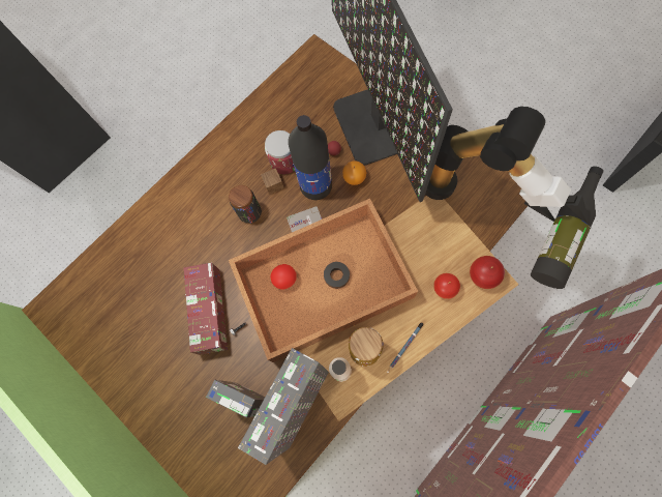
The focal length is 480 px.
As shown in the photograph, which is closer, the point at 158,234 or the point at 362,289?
the point at 362,289

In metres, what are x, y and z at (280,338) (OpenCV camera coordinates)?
(-0.123, 0.219, 1.169)

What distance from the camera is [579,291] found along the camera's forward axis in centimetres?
185.1

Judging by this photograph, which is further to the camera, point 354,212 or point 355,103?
point 355,103

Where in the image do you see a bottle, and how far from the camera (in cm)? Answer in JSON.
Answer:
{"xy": [310, 158], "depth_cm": 106.2}

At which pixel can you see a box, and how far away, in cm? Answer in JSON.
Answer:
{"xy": [235, 398], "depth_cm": 96.5}

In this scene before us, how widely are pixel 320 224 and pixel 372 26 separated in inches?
17.95

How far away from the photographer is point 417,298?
118.3 cm

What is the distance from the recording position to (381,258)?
3.991ft

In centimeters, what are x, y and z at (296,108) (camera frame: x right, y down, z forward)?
(-9.9, -40.2, 136.9)

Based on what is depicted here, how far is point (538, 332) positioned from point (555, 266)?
0.86m

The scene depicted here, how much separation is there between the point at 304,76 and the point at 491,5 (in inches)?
54.49

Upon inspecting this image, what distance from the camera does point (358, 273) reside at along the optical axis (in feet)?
3.96

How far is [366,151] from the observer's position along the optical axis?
1304mm

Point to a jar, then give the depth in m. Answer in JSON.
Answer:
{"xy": [279, 152], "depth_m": 1.213}

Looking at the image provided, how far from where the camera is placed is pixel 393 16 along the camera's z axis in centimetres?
86.1

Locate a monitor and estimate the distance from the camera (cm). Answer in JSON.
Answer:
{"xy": [391, 90], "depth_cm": 103.3}

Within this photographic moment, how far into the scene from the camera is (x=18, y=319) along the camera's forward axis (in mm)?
1166

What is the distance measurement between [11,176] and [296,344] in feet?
5.88

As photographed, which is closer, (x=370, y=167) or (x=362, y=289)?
(x=362, y=289)

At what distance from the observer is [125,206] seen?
6.776 feet
